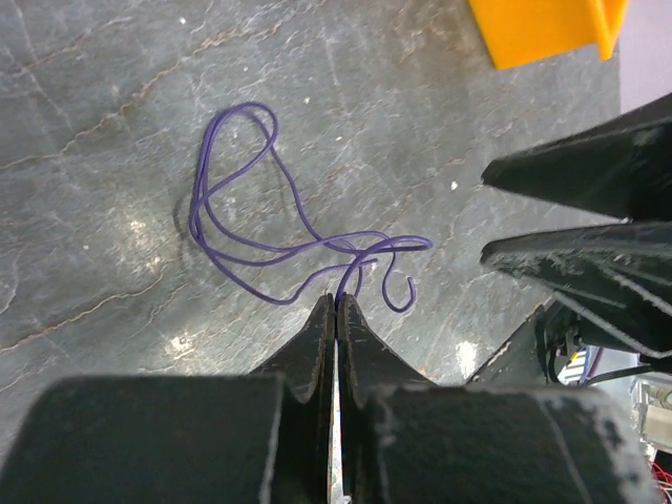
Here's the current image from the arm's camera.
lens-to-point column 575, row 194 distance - 18.5 centimetres
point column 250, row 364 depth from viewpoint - 18.4 centimetres
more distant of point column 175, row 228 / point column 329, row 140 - point column 329, row 140
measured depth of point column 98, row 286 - 14.1 centimetres
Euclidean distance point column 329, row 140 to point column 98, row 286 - 12.4 centimetres
